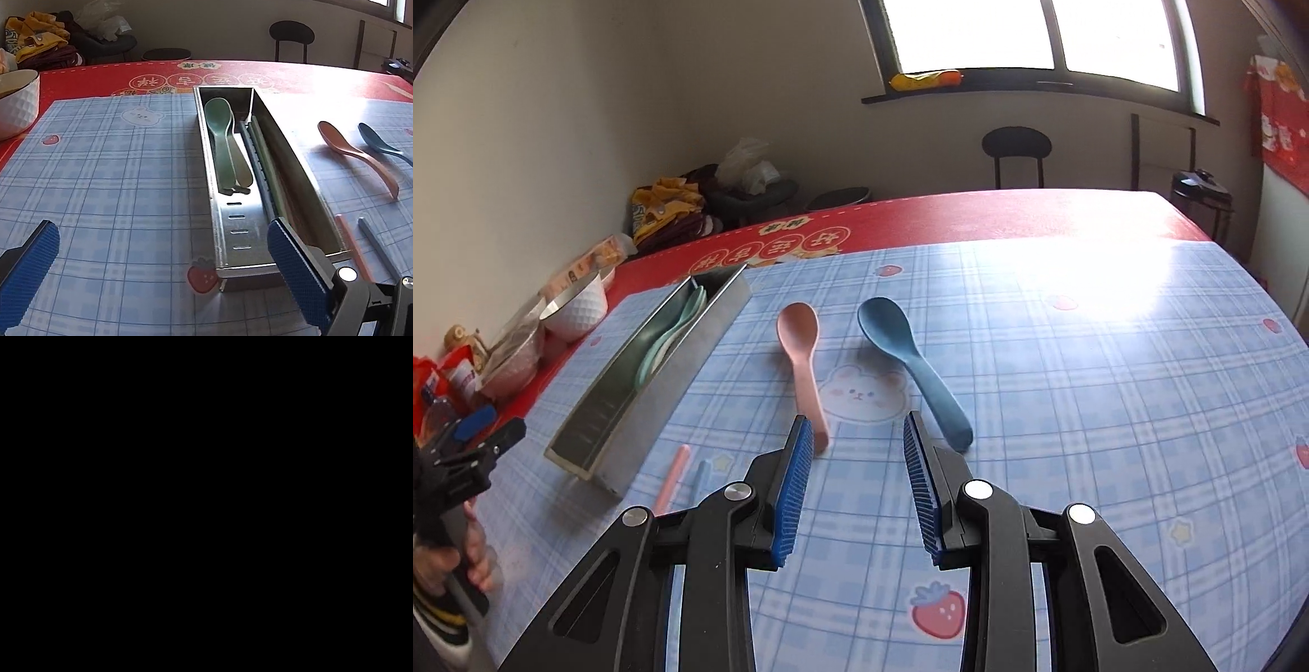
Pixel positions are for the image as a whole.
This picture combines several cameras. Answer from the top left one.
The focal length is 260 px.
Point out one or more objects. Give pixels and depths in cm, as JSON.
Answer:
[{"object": "desk", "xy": [100, 161], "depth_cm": 28.1}, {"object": "green spoon", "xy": [218, 126], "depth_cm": 31.5}, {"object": "steel utensil tray", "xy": [237, 224], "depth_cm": 22.5}]

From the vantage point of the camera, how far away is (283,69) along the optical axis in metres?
0.571

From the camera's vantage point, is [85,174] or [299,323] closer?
[299,323]

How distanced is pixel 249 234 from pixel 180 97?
11.12 inches

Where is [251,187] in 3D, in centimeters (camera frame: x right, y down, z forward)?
(4.5, 2.0, 26.0)

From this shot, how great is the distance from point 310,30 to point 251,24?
0.314m

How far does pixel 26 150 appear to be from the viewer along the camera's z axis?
0.287 meters

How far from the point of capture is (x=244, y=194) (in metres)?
0.253

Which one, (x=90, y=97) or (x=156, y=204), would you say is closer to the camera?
(x=156, y=204)

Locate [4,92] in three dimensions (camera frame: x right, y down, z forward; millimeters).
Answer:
(-351, -129, 341)

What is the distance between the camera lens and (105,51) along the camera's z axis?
0.891 m

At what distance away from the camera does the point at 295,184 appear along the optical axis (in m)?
0.242

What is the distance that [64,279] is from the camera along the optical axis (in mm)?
165

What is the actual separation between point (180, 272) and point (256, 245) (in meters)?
0.066

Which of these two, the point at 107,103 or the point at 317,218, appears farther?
the point at 107,103

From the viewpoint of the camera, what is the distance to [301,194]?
0.747 feet

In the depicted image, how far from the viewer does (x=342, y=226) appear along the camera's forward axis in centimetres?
21.9

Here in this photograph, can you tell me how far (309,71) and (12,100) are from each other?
2.056ft
